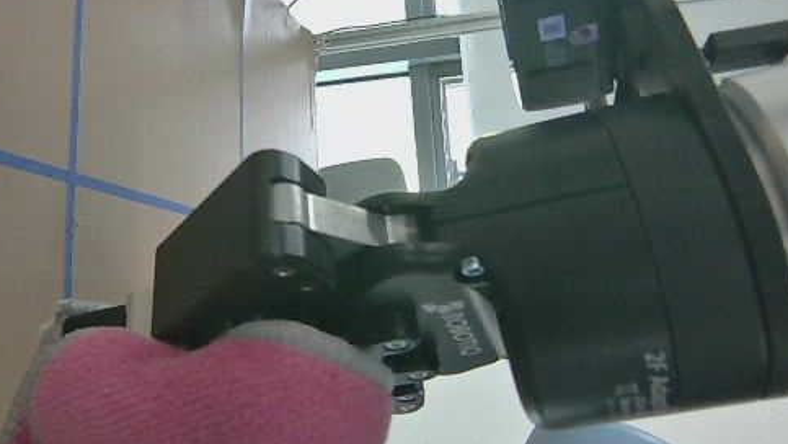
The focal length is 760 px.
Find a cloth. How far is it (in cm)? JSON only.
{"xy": [132, 430], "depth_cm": 14.7}
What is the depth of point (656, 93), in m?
0.186
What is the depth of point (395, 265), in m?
0.162
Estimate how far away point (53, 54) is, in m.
0.612
